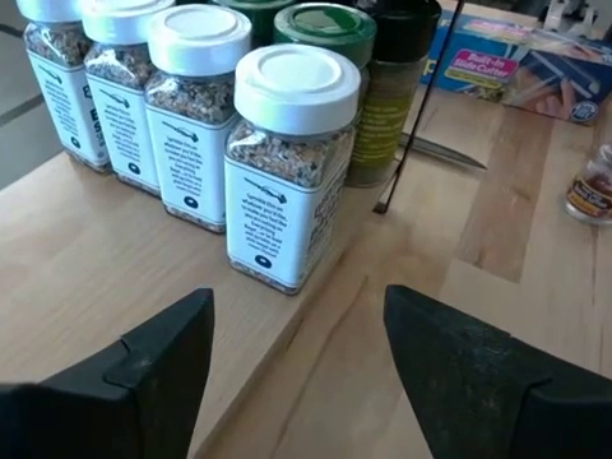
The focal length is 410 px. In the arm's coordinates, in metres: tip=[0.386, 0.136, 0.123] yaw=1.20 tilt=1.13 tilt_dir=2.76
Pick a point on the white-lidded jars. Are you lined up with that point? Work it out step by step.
White-lidded jars: at (292, 166)
Going straight down, the gripper lands at: (273, 456)
Offset right in the image: about 0.003 m
Offset up in the image: about 0.063 m
Image right, in the arm's axes = (cos(yaw), sin(yaw)) = (cos(1.20), sin(1.20)) = (0.362, 0.932)
Image up, in the arm's axes = (-sin(yaw), cos(yaw)) = (-0.932, 0.362)
Move = offset right * image right + offset up * image up = 0.003 * (0.362, 0.932) + 0.063 * (-0.932, 0.362) = (-0.058, 0.026) m
Goal = tip + move = (0.386, 0.136) + (-0.058, 0.026) = (0.328, 0.162) m
Length of the move = sqrt((-0.058)^2 + 0.026^2) = 0.064 m
Lined up (within 0.02 m)? 0.064 >= 0.02, so no
